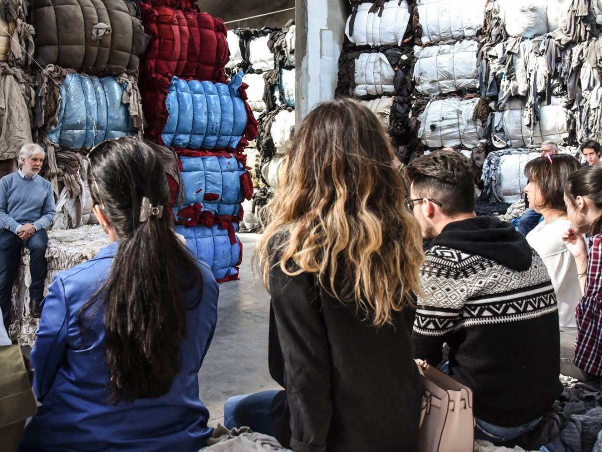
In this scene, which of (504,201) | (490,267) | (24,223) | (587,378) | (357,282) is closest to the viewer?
(357,282)

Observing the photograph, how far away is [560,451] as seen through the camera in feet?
8.26

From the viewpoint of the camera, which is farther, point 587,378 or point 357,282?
point 587,378

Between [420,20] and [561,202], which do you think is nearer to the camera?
[561,202]

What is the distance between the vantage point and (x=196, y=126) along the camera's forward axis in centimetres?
683

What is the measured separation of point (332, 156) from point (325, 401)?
2.02ft

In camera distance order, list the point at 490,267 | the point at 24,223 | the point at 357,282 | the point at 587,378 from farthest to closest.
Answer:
the point at 24,223 > the point at 587,378 > the point at 490,267 > the point at 357,282

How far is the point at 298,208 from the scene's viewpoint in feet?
6.28

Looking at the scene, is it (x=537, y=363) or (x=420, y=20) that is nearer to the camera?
(x=537, y=363)

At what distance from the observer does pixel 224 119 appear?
7.05m

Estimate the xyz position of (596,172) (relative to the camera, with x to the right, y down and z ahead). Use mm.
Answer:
(1221, -221, 3195)

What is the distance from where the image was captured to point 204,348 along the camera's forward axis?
2132 millimetres

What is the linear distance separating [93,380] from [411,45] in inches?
338

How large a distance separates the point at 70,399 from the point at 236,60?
984 centimetres

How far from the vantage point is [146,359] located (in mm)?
1874

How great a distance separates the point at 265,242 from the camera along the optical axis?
1.91m

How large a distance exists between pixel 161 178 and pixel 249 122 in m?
5.56

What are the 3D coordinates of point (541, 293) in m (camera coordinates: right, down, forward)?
(0.72, 0.20, 2.30)

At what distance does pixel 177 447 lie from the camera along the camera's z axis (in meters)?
2.11

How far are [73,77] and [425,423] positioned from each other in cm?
476

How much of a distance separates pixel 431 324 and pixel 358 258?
1.84 ft

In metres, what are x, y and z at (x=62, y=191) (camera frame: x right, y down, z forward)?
(-1.98, -0.29, 5.98)

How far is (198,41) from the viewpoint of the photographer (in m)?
6.92
